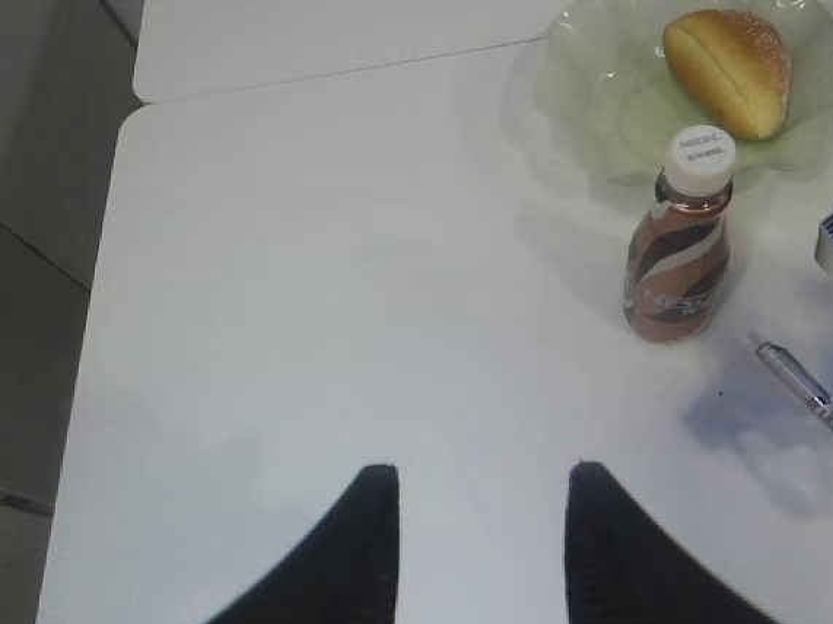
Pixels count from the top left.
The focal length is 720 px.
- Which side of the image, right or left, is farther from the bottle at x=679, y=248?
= left
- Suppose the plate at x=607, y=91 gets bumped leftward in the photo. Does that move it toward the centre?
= yes
